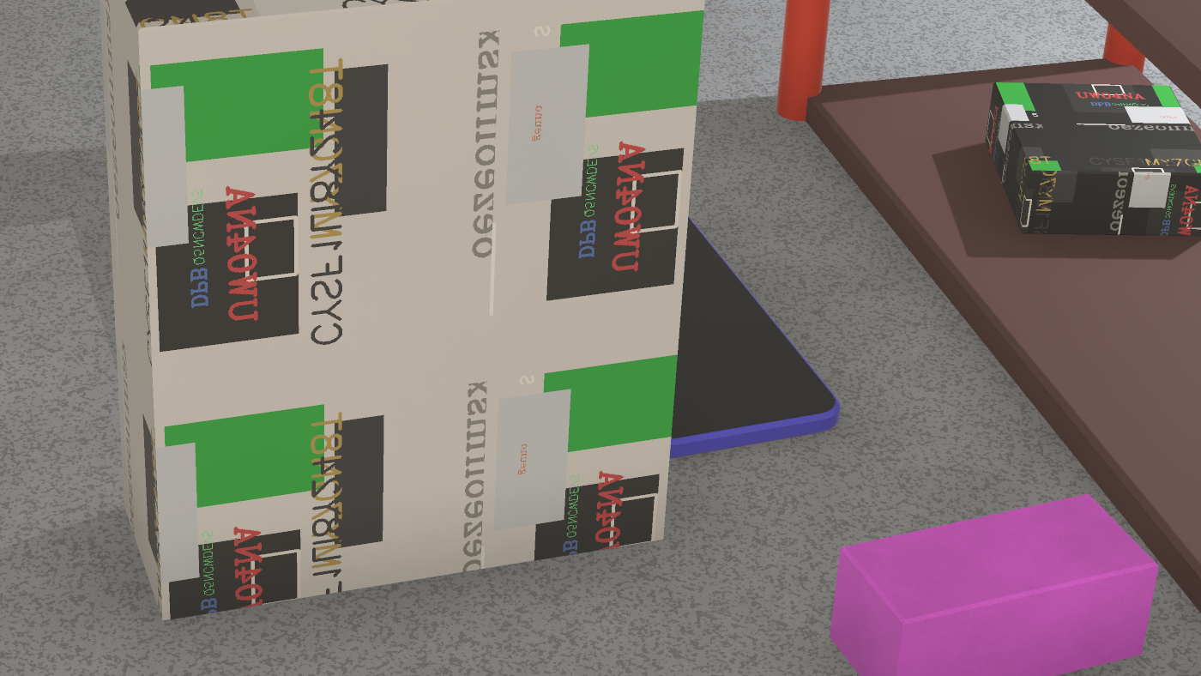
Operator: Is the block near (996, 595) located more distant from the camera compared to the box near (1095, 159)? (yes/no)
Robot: no
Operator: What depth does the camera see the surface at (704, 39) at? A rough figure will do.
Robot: Looking through the camera, the surface at (704, 39) is about 1244 millimeters away.
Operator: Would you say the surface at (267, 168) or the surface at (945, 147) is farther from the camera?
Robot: Of the surface at (267, 168) and the surface at (945, 147), the one farther from the camera is the surface at (945, 147).
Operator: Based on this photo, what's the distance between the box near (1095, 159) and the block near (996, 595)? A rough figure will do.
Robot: The vector from the box near (1095, 159) to the block near (996, 595) has a length of 296 millimeters.
